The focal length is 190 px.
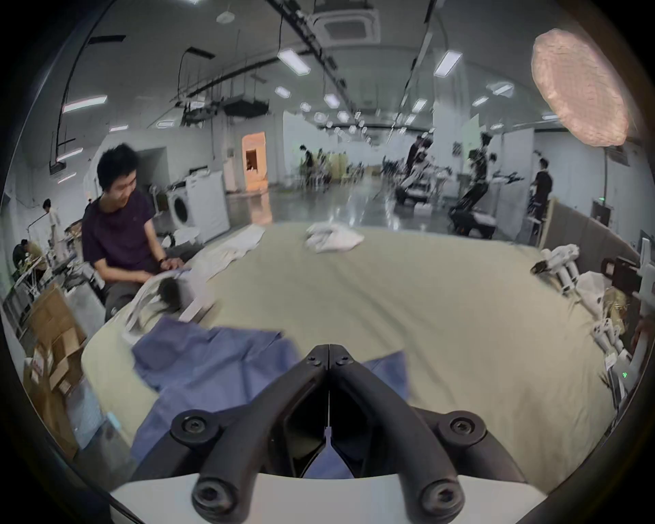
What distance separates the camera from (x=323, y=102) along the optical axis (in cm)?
554.6

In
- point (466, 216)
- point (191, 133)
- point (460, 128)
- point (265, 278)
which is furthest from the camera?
point (191, 133)

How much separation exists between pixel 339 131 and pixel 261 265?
716.6cm

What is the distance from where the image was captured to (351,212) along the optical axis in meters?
3.341

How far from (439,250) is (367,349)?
0.619 m

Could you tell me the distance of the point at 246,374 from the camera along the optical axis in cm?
28.0

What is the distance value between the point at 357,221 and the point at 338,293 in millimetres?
2476

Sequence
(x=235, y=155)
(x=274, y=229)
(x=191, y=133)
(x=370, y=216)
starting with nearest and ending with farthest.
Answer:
(x=274, y=229)
(x=370, y=216)
(x=191, y=133)
(x=235, y=155)

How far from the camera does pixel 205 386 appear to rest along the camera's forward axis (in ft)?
0.792

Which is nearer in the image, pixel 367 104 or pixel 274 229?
pixel 274 229

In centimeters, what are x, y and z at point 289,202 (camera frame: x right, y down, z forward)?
(-91.2, -141.2, 435.7)

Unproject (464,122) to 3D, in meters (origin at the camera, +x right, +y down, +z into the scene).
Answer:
(3.907, -4.011, 3.619)

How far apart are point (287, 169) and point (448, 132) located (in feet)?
17.664

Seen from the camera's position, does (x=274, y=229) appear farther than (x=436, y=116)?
No

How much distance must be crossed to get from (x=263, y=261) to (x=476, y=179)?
2862 mm

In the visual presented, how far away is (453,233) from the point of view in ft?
7.673

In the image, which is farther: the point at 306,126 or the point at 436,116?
the point at 306,126

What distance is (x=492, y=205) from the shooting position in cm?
263.3

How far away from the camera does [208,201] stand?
2029 millimetres

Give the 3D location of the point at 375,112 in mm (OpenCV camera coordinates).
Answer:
(1736, -5466, 5542)

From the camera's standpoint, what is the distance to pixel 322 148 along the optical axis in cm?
627.7

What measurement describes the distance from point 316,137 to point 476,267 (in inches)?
285.68

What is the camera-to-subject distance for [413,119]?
5192 mm
